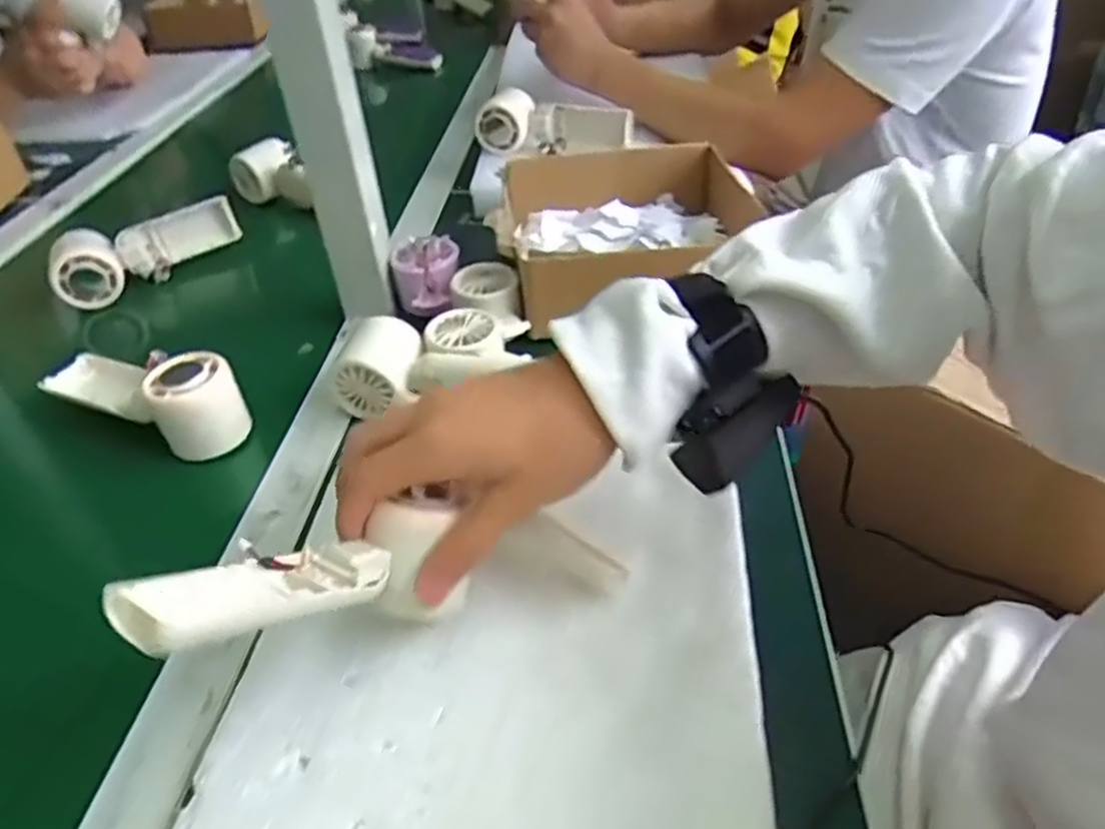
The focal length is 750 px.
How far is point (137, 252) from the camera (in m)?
0.68
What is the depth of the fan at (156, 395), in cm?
53.1
